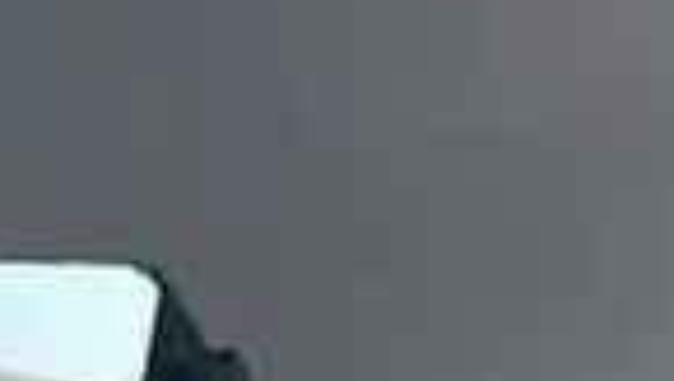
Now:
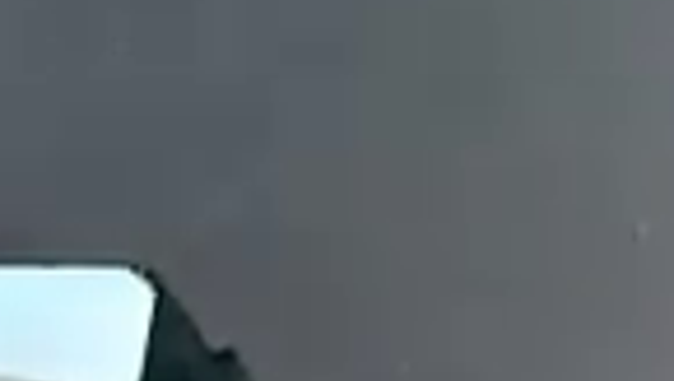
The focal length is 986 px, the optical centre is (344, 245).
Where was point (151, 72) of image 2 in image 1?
[41, 22]
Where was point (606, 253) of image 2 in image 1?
[362, 170]
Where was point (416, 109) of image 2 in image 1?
[220, 57]
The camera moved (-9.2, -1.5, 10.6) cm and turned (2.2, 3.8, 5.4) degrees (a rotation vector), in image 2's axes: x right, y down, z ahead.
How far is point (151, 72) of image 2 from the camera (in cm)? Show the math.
In image 1: (41, 22)
Lens distortion: too large to triangulate
Depth ≈ 22.3 cm
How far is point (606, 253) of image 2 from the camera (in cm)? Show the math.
In image 1: (362, 170)
Lens distortion: small
With the camera's turn undone = (362, 170) rotated by (-2.2, -3.8, -5.4) degrees = (291, 210)
Disparity in x = 291 − 606 = -315 px
Pixels from centre = 291 − 344 = -53 px
Depth = (focal length × move right − pixels from centre × move ahead) ÷ disparity = (986 × (-9.2) − (-53) × 10.6) ÷ (-315) = (-9071.2 − (-561.8)) ÷ (-315) = -8509.4 ÷ (-315) = 27.0 cm
